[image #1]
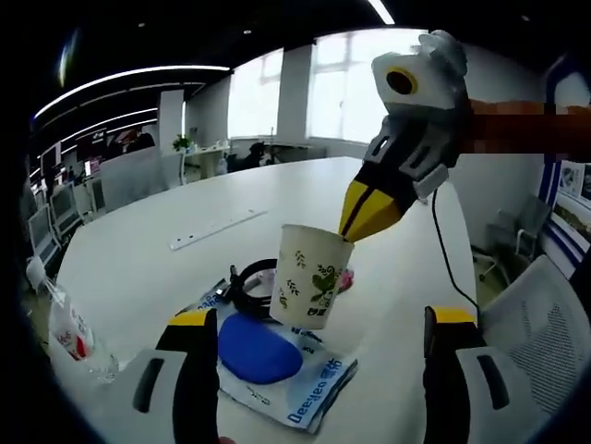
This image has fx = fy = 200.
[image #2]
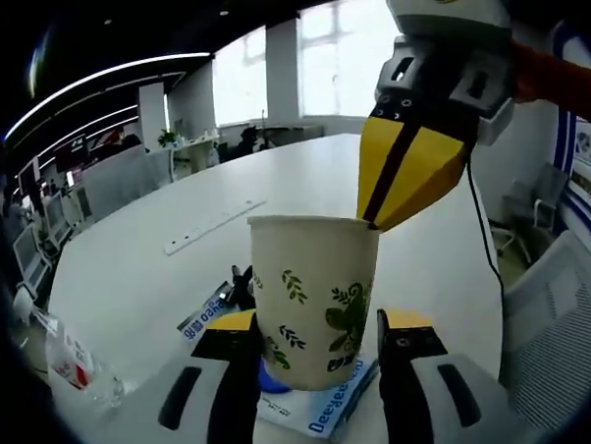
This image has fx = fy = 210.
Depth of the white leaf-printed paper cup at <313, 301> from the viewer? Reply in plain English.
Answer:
7.1 cm, roughly.
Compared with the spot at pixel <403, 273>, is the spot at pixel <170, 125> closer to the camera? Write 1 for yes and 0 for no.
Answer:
0
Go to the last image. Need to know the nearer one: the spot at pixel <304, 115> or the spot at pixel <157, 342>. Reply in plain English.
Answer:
The spot at pixel <157, 342> is closest.
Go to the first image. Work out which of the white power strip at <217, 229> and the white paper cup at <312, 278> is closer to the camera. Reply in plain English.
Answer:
That's the white paper cup.
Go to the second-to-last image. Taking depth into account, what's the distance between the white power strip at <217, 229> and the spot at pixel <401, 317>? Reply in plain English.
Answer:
About 43.9 cm, straight-line.
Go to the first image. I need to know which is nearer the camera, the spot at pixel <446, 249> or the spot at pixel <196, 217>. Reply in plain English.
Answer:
The nearer one is the spot at pixel <446, 249>.
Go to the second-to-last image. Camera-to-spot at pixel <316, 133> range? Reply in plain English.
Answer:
Around 265.0 cm.
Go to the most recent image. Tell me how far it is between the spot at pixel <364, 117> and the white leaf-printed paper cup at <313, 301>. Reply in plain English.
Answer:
Roughly 254.0 cm in a straight line.
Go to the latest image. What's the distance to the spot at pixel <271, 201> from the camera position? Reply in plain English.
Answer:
Depth: 54.8 cm.
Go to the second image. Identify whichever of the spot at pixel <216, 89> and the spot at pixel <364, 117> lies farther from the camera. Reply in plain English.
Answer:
It's the spot at pixel <216, 89>.
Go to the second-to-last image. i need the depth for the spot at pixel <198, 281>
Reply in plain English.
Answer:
Close to 28.3 cm.
